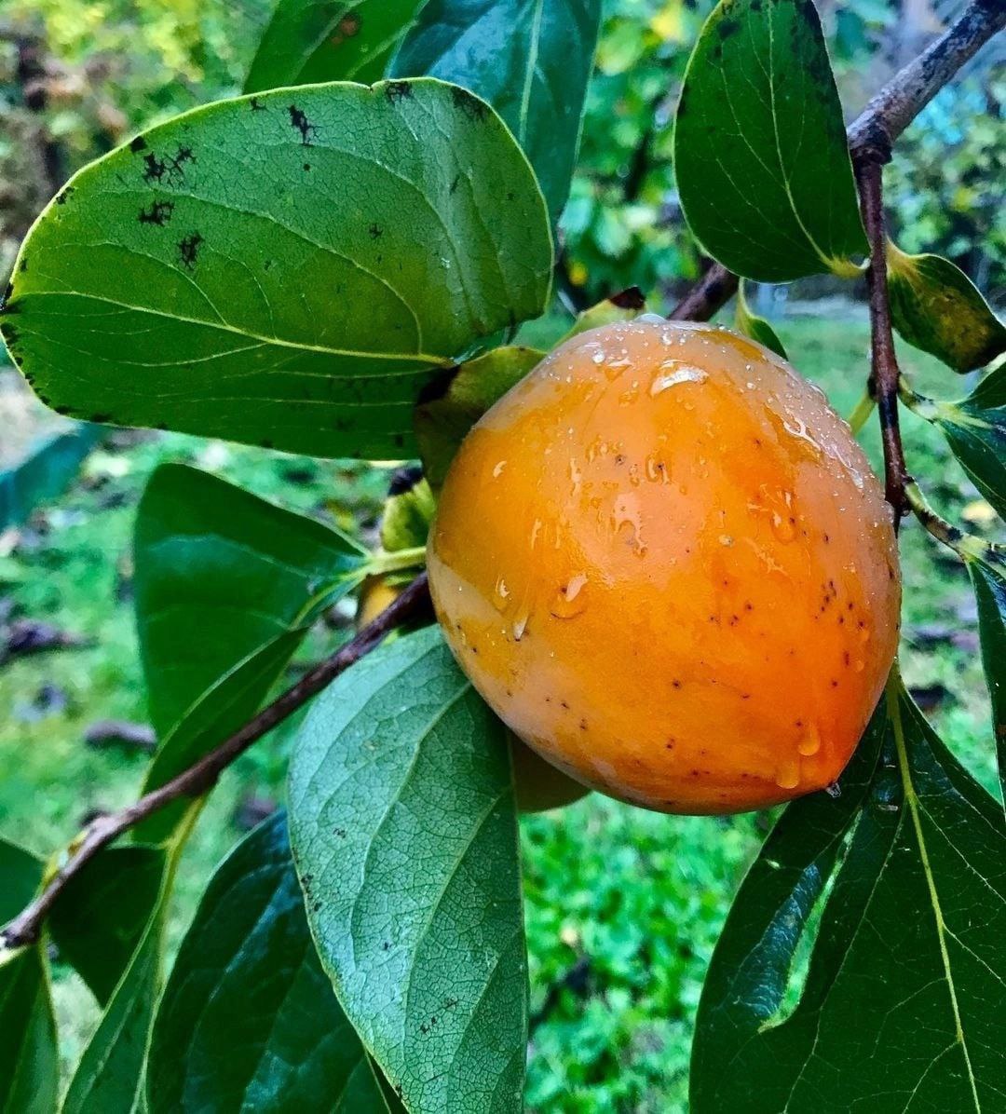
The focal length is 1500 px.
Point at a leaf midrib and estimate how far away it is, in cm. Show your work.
Pixel: (238, 330)
Opposite edges: (21, 296), (446, 367)
Apparent size = √((446 - 21)² + (367 - 296)²) = 431 px
True size ≈ 6.4 cm
Distance = focal length × true size / apparent size = 1500 × 6.4 / 431 = 22.3 cm
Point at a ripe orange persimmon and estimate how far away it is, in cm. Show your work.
Pixel: (672, 568)
Opposite edges: (549, 358), (802, 792)
Apparent size = √((802 - 549)² + (792 - 358)²) = 502 px
True size ≈ 6.8 cm
Distance = focal length × true size / apparent size = 1500 × 6.8 / 502 = 20.3 cm
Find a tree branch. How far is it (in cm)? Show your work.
Pixel: (882, 325)
Opposite edges: (869, 148), (896, 529)
Apparent size = √((896 - 869)² + (529 - 148)²) = 382 px
True size ≈ 6.2 cm
Distance = focal length × true size / apparent size = 1500 × 6.2 / 382 = 24.3 cm
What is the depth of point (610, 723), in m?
0.20
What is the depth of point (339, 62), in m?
0.29
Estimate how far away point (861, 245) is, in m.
0.24
